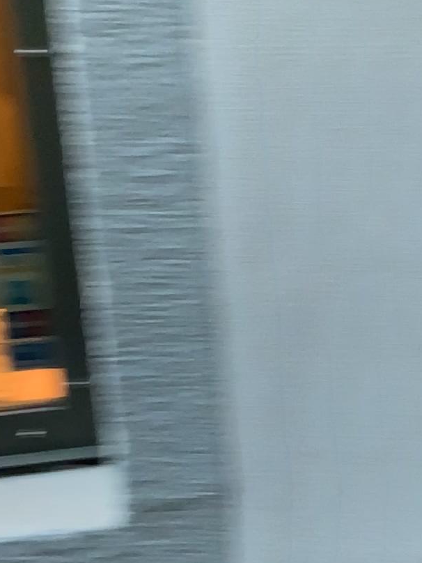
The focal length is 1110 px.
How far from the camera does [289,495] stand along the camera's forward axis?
5.00ft

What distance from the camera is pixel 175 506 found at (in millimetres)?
1524

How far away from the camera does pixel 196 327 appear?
4.73 ft

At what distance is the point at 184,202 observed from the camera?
1.39 metres

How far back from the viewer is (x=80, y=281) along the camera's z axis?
147 centimetres

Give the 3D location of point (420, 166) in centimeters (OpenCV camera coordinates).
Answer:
(26, -14, 138)

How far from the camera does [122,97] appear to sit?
1.34m

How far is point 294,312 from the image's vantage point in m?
1.44

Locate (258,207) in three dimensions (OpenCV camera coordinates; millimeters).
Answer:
(59, -92, 1391)

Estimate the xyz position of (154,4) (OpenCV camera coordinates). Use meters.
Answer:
(-0.07, -0.33, 1.30)

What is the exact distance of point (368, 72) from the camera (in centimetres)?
134

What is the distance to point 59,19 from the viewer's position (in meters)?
1.36
